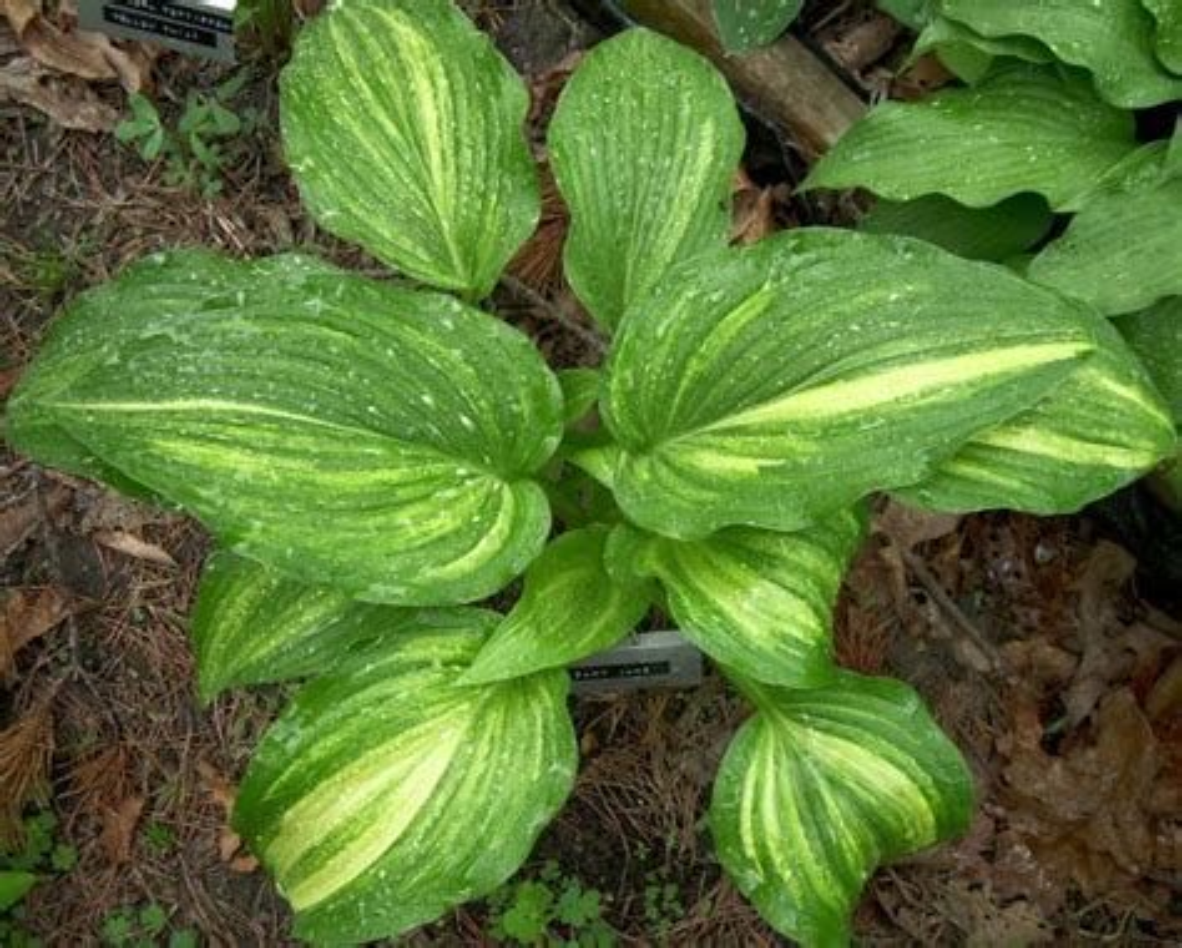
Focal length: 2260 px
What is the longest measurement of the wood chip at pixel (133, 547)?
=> about 1.7 in
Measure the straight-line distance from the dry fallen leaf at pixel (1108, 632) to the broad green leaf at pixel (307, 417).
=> about 18.5 in
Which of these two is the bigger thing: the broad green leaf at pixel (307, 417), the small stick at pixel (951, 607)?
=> the broad green leaf
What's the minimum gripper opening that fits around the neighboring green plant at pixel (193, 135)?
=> about 2.9 in
